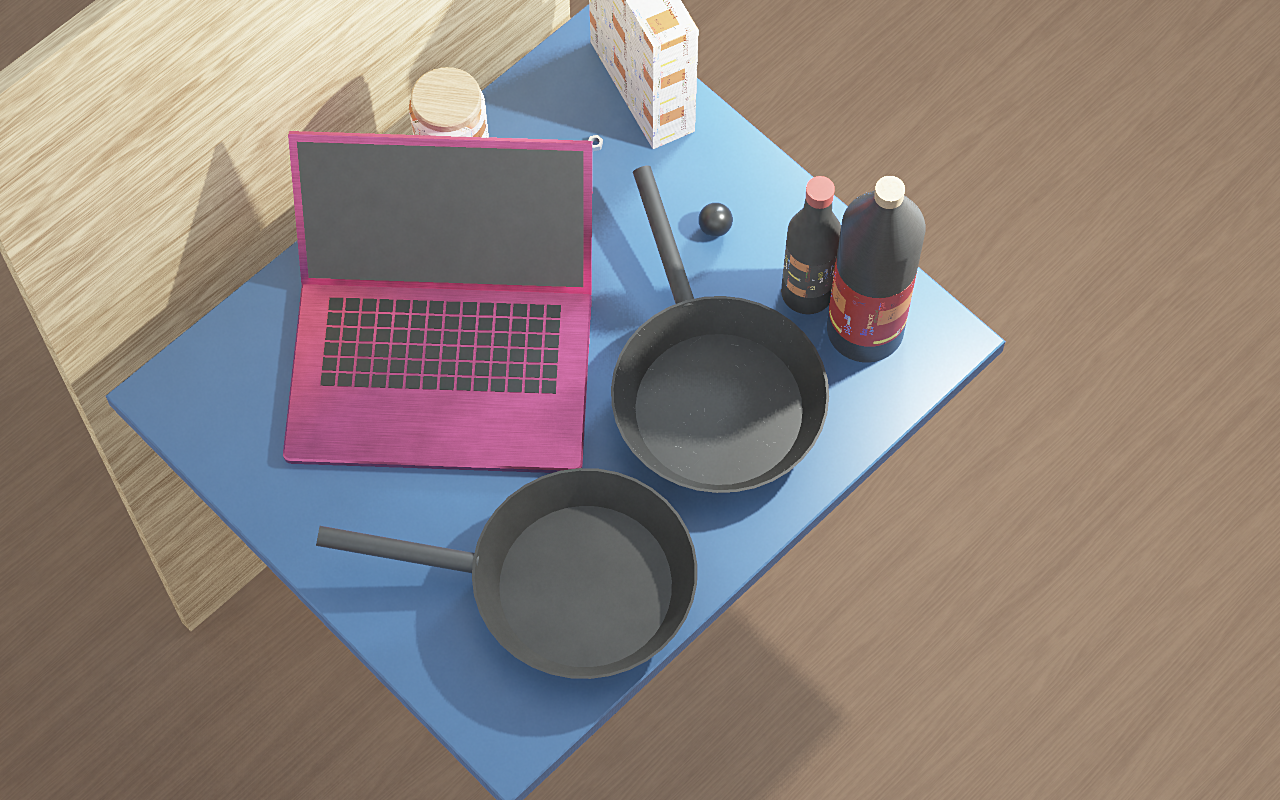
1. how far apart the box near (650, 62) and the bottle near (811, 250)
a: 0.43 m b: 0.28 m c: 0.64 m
b
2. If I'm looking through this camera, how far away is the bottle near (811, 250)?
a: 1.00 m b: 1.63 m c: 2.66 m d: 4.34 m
c
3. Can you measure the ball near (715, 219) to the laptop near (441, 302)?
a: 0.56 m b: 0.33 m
b
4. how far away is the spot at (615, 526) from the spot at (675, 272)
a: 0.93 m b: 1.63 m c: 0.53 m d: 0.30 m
d
